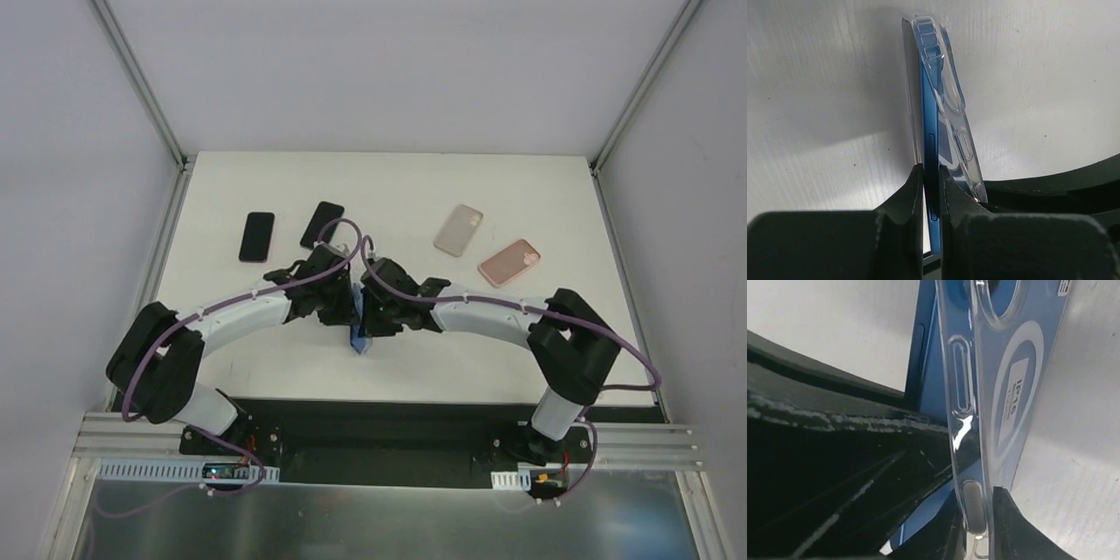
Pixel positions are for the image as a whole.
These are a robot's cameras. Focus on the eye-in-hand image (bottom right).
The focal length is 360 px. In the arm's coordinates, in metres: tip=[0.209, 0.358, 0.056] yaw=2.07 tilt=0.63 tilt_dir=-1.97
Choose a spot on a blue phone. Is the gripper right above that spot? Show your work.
Blue phone: pixel (923, 356)
Spot straight below the gripper: (1014, 458)
Offset right in the image ≈ -0.010 m
Offset up in the image ≈ 0.058 m
Image right, in the arm's axes = (cos(yaw), sin(yaw)) = (cos(2.07), sin(2.07)) = (-0.479, 0.878)
Image up, in the arm's axes = (-sin(yaw), cos(yaw)) = (-0.878, -0.479)
Move = offset right × image right + offset up × image up = -0.010 × (-0.479, 0.878) + 0.058 × (-0.878, -0.479) = (-0.046, -0.037) m
Goal = tip + move = (0.209, 0.358) + (-0.046, -0.037) = (0.163, 0.321) m
Length of the move = √((-0.046)² + (-0.037)²) = 0.059 m
Lined up (within 0.02 m)? 0.059 ≥ 0.02, so no
